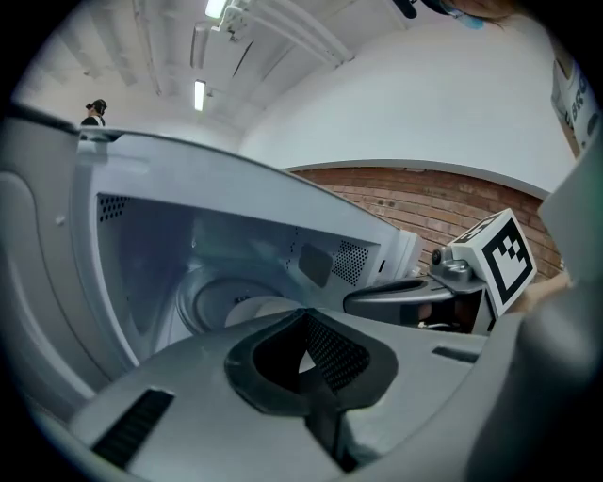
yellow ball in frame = False
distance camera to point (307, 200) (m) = 0.10
